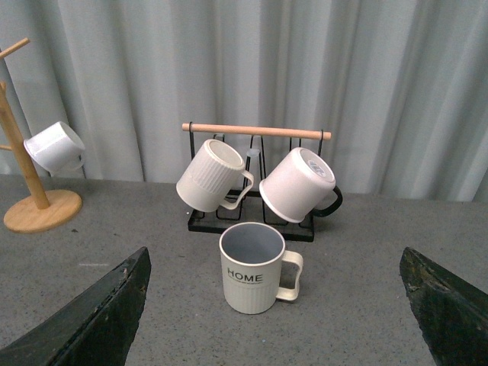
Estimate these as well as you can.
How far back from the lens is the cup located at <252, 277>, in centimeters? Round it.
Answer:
36
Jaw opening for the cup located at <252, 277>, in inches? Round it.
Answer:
4
